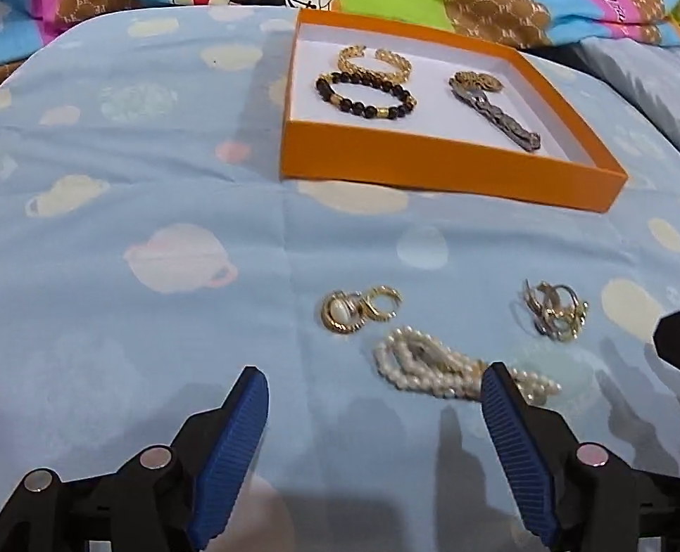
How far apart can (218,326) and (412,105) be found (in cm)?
20.2

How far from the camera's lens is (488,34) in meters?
0.489

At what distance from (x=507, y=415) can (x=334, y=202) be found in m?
0.136

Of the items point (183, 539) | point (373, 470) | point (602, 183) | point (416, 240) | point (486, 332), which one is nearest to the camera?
point (183, 539)

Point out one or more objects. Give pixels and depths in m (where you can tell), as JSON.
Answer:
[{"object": "orange box", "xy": [443, 167], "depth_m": 0.210}, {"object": "black bead bracelet", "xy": [365, 93]}, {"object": "gold bangle", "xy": [376, 60]}, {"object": "pearl strand", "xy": [443, 368]}, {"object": "watch", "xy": [495, 114], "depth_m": 0.284}]

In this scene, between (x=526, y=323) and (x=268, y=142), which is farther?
(x=268, y=142)

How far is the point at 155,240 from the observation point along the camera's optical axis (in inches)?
6.89

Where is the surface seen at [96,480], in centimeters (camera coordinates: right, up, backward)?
(-5.3, -4.4, -7.5)

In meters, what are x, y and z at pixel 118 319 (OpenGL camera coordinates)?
(-0.084, -0.017, -0.148)

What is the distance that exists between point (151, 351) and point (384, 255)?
0.344ft

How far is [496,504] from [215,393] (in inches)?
4.00

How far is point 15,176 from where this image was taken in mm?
185

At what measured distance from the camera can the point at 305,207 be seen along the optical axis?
20.0cm

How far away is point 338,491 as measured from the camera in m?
0.124

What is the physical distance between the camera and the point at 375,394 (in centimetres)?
14.7

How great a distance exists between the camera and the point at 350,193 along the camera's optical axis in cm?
21.0

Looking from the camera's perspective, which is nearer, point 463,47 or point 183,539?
point 183,539

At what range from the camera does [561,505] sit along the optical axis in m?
0.064
